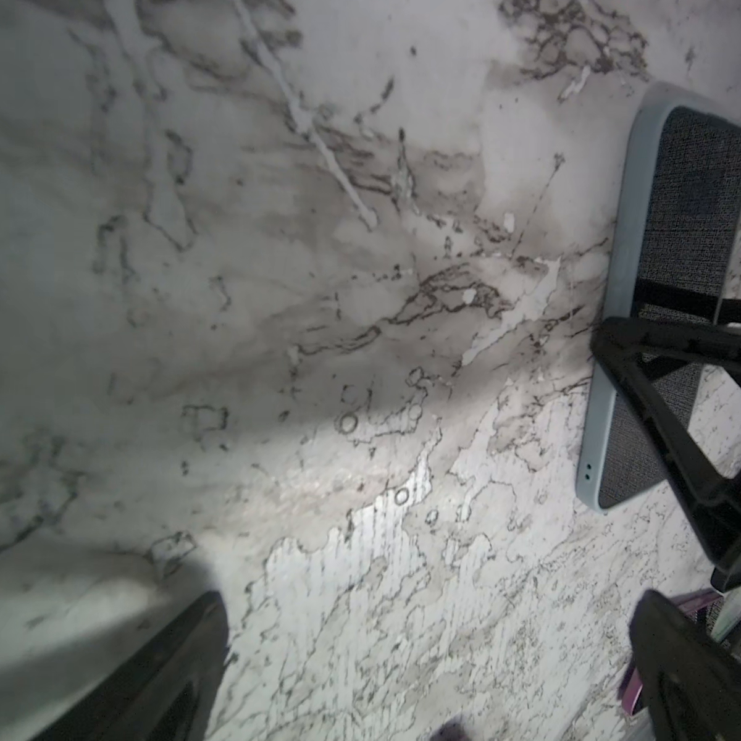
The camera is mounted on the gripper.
What's the left-right and up-down distance between where the gripper is pointing and the phone at pixel (670, 192) in inches? Digits only. Use signs: + is right and up.

+3.5, +3.1

How far in the gripper's pointing direction does the phone at pixel (670, 192) lie beyond the fingertips in inches? Digits only.

3.8

